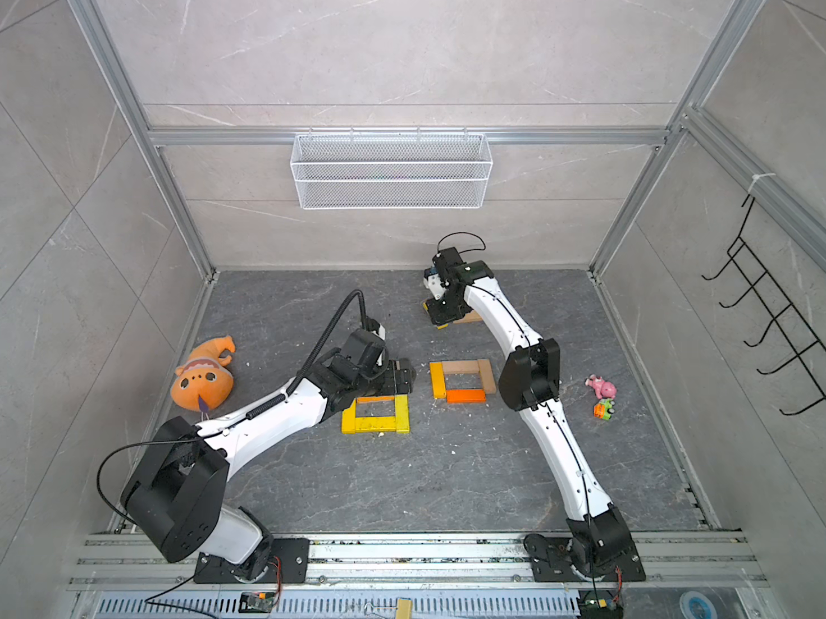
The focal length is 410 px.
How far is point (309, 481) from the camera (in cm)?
84.5
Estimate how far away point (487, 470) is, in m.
0.861
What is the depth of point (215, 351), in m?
1.014
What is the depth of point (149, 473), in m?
0.451
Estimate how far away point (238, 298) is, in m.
1.167
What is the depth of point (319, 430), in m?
0.916
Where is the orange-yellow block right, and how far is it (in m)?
(439, 381), 0.984 m
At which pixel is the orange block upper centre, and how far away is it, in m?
(462, 395), 0.966 m
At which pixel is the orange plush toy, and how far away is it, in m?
(204, 384), 0.884 m
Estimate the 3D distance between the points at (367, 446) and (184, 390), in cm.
41.2
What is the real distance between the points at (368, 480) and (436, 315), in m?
0.403
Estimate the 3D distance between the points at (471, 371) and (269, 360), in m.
0.503
